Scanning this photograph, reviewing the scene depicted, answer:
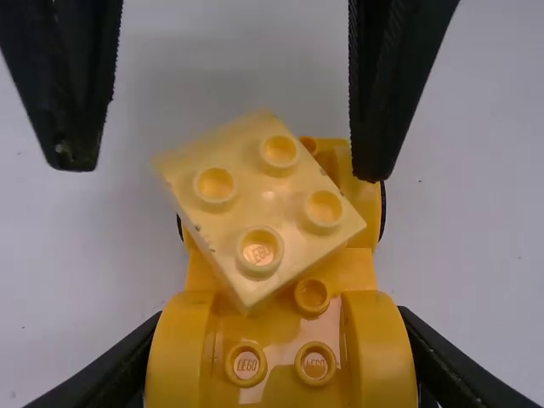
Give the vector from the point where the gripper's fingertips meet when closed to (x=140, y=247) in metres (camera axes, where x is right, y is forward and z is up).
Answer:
(-0.049, 0.020, 0.020)

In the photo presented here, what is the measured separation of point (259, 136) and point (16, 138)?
120 millimetres

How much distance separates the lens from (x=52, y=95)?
0.199ft

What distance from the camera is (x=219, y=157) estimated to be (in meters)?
0.078

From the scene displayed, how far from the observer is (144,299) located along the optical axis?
4.18 inches

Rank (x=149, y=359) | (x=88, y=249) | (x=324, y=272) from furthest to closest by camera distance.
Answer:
1. (x=88, y=249)
2. (x=324, y=272)
3. (x=149, y=359)

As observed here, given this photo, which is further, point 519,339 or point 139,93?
point 139,93

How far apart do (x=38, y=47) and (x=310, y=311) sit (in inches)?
3.02

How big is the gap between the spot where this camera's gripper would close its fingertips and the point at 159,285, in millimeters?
43

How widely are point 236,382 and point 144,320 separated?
0.043 metres

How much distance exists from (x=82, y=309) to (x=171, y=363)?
2.14 inches

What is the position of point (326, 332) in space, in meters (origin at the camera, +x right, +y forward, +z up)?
(0.012, 0.082, -0.031)

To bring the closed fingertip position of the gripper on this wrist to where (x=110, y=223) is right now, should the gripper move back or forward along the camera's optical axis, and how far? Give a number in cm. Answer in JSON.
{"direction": "forward", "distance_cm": 2.5}

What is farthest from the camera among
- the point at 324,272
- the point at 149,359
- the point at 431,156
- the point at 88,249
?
the point at 431,156

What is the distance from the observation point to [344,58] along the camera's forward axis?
0.553 feet

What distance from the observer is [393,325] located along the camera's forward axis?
0.240 ft

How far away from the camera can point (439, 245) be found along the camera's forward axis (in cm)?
11.9

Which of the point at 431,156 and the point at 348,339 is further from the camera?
the point at 431,156

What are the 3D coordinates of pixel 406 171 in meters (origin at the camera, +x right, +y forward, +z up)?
(0.052, 0.134, 0.015)

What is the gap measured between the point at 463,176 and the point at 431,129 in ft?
0.086

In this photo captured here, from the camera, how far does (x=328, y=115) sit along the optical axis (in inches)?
5.84

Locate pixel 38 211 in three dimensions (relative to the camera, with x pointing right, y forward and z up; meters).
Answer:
(-0.089, 0.121, -0.001)

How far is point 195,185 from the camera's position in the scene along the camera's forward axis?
2.80 inches

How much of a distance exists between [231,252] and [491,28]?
20.7 cm

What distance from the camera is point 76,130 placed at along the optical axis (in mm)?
67

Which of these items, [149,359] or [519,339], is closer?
[149,359]

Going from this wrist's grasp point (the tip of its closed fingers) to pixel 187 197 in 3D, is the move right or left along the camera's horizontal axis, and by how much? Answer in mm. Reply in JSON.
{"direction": "left", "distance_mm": 21}
